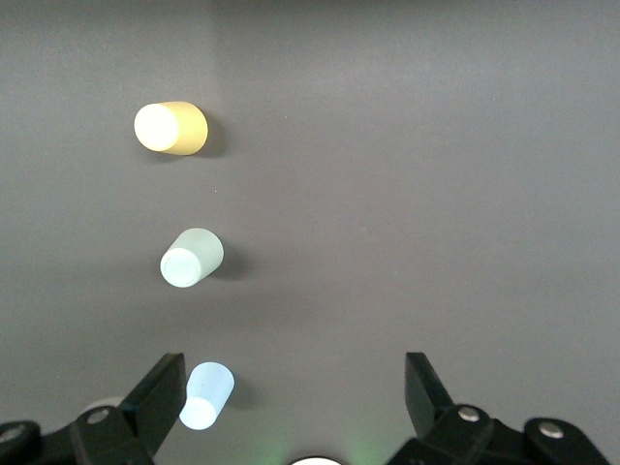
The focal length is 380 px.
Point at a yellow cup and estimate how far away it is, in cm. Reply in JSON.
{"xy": [172, 128], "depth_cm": 46.1}
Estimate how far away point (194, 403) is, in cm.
55.4
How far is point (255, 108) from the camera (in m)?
0.534
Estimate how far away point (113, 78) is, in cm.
52.6
